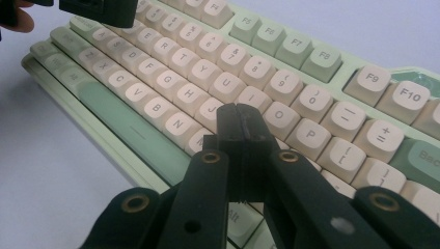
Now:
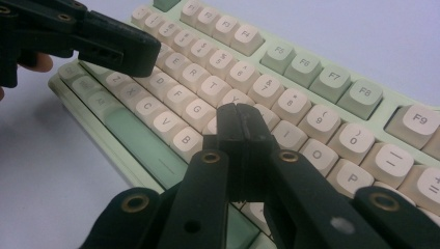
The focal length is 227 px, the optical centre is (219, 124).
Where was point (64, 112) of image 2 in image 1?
[40, 92]
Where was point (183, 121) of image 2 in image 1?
[154, 92]
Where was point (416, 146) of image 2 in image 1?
[370, 104]
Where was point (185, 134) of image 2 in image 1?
[155, 102]
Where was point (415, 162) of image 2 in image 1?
[368, 118]
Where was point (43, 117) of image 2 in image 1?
[18, 98]
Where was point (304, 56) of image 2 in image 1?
[269, 25]
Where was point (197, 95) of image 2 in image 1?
[169, 68]
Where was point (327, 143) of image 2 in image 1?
[290, 105]
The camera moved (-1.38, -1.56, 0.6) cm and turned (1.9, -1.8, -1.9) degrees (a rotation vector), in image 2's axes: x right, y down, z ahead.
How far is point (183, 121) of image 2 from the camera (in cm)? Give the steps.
Match in image 1: (154, 92)
Lens distortion: small
Corrected for the turn = (154, 92) rotated by (-1.9, 1.8, 1.9) degrees = (163, 98)
Shift in y = 98 − 121 = -23 px
Pixels from centre = 98 − 124 = -26 px
Depth = (focal length × move down − pixels from centre × move ahead) ÷ shift = (227 × (-1.56) − (-26) × 0.6) ÷ (-23) = (-354.12 − (-15.6)) ÷ (-23) = -338.52 ÷ (-23) = 14.7 cm
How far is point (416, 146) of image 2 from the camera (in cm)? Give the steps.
Match in image 1: (370, 104)
Lens distortion: small
Corrected for the turn = (370, 104) rotated by (-1.9, 1.8, 1.9) degrees = (381, 116)
Shift in x = 381 − 416 = -35 px
Pixels from centre = 381 − 219 = 162 px
Depth = (focal length × move right − pixels from centre × move ahead) ÷ shift = (227 × (-1.38) − 162 × 0.6) ÷ (-35) = (-313.26 − 97.2) ÷ (-35) = -410.46 ÷ (-35) = 11.7 cm
